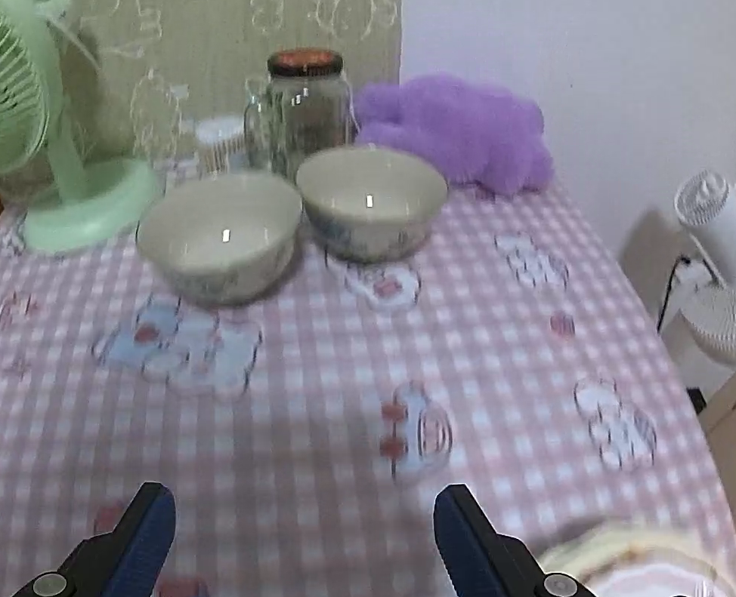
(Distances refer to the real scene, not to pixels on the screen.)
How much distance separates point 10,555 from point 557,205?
0.604 m

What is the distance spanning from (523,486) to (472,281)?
0.601 feet

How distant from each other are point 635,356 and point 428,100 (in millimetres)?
323

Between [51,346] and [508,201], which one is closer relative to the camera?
[51,346]

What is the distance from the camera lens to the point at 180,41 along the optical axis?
1.434ft

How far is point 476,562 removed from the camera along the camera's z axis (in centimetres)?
8.2

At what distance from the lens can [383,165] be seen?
414mm

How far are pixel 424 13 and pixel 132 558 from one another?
1.799 ft

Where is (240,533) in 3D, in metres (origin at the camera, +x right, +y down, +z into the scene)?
(-0.070, 0.132, 0.231)

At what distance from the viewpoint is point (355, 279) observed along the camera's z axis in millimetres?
385

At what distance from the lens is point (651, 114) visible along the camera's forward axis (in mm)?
551

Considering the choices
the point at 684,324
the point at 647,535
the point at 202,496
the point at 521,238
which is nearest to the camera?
the point at 647,535

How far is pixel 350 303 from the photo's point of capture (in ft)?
1.202

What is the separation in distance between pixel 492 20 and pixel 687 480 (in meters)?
0.498

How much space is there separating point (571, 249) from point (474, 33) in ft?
0.886

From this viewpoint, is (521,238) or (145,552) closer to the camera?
(145,552)

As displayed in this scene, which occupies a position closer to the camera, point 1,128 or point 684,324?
point 1,128

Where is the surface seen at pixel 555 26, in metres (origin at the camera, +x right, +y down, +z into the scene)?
(0.236, -0.339, 0.467)

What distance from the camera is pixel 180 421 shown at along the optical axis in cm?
27.9

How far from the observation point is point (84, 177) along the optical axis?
0.429m

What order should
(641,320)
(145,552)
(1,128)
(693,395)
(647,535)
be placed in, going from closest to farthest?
(145,552)
(647,535)
(1,128)
(641,320)
(693,395)

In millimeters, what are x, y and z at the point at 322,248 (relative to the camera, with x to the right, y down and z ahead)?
(-40, -45, 415)

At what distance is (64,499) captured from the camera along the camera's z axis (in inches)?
8.99
